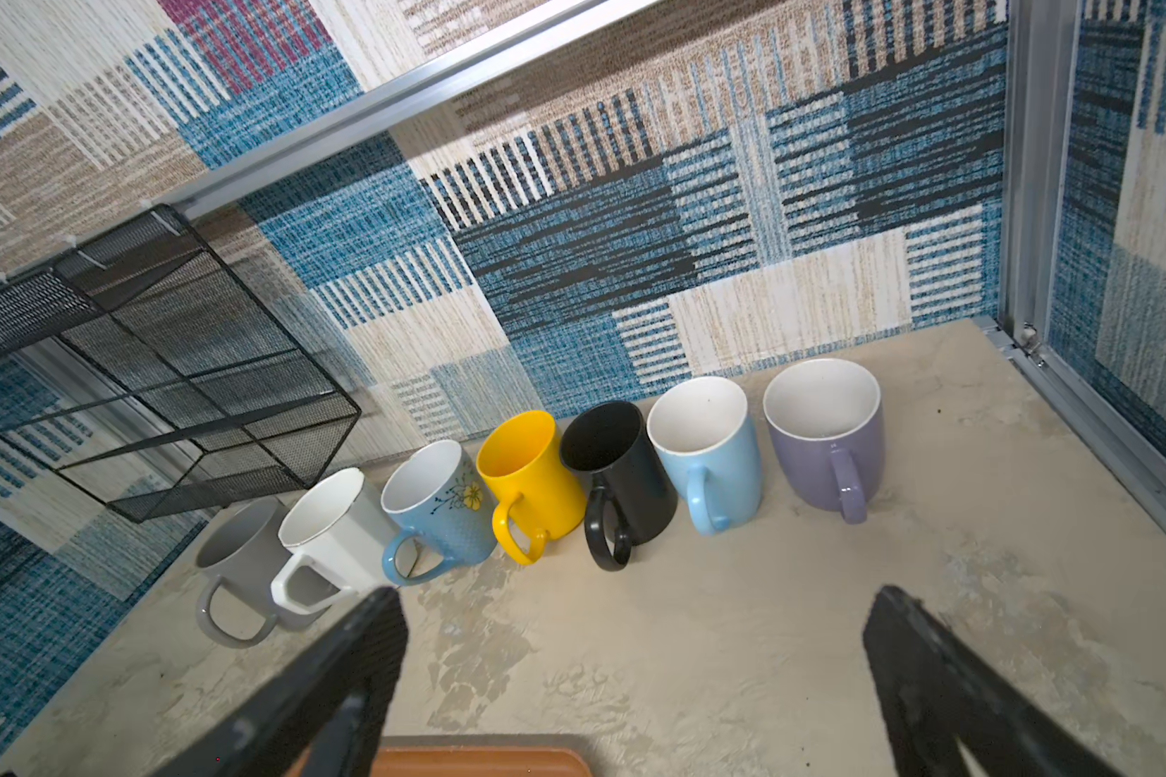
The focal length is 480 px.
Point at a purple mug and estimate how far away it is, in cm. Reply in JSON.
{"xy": [820, 402], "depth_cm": 41.6}
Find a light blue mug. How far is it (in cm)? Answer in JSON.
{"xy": [703, 414], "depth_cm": 41.9}
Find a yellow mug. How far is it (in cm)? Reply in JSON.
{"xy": [538, 490], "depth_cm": 42.6}
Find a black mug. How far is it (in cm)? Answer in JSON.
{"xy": [604, 446], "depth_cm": 45.6}
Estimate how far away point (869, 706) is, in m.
0.28
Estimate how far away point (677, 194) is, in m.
0.49
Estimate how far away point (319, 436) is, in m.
0.70
